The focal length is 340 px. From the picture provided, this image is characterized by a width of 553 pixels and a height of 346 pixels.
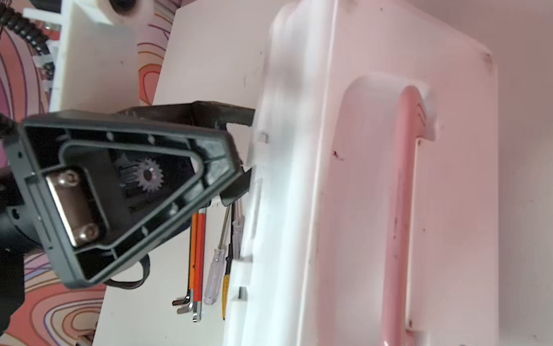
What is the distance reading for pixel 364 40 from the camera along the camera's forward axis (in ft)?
0.53

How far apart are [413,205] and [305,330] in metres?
0.07

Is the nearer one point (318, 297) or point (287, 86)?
point (318, 297)

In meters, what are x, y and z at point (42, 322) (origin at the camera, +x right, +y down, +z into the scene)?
(-0.440, 0.270, 0.725)

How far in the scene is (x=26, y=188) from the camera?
0.15 metres

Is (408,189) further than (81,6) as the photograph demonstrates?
No

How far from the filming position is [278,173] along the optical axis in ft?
0.56

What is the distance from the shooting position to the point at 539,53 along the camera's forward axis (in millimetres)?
281

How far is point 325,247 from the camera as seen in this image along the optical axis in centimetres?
14.9

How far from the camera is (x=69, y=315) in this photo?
754mm

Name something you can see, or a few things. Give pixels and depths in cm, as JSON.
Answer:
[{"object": "pink handle", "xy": [397, 242], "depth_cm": 15.3}]

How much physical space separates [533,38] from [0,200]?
42.4 cm

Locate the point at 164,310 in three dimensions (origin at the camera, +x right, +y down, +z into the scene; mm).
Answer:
(-179, 214, 591)

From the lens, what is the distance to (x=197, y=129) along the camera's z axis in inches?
5.27

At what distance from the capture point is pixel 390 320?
0.15 meters

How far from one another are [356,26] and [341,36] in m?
0.01

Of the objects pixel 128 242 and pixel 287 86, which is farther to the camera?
pixel 287 86

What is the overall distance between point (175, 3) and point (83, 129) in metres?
0.83
